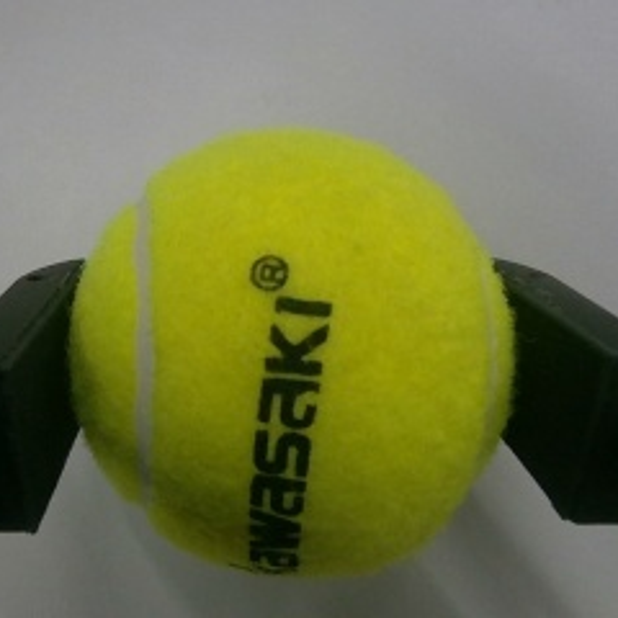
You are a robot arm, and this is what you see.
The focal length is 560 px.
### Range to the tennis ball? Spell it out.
seven centimetres

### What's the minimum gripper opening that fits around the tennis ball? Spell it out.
six centimetres

